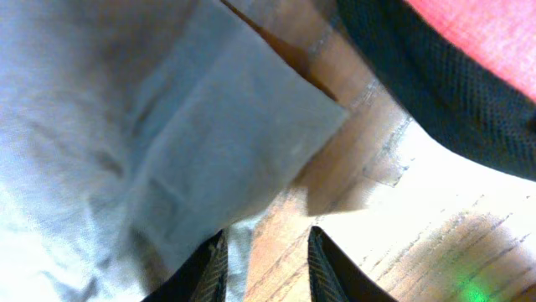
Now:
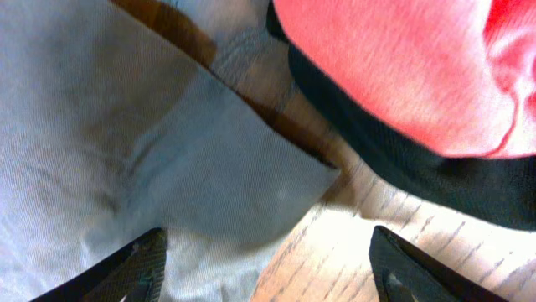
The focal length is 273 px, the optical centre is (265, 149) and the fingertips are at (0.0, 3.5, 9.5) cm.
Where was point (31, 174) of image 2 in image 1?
[20, 124]
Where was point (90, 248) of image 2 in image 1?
[94, 210]
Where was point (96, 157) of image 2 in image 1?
[94, 109]
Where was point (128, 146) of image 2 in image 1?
[130, 99]
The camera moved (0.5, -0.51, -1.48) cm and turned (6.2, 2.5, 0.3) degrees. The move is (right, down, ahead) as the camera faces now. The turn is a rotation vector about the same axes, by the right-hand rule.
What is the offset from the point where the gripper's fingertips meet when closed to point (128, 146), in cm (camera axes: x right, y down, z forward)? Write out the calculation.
Same point in image 1: (130, 99)
Lens distortion: small
With the camera's turn undone = (130, 99) rotated by (-6.2, -2.5, -0.3) degrees = (117, 129)
Shift in y = 129 - 146 = -17 px
Pixels from centre = 129 - 149 = -20 px
Depth = (focal length · move down - pixels from centre · move ahead) / shift = (273 · (-0.51) - (-20) · (-1.48)) / (-17) = (-139.23 - 29.6) / (-17) = -168.83 / (-17) = 9.9 cm
Right of the camera = (x - centre x) · depth / focal length = (128 - 265) · 9.9 / 273 = -5.0 cm
Down from the camera = (y - centre y) · depth / focal length = (146 - 149) · 9.9 / 273 = -0.1 cm
Offset = (right, down, depth) - fingertips = (-5.0, -0.1, 9.9) - (0.0, 3.5, 9.5) = (-5.0, -3.6, 0.4) cm
Between the fingers? no
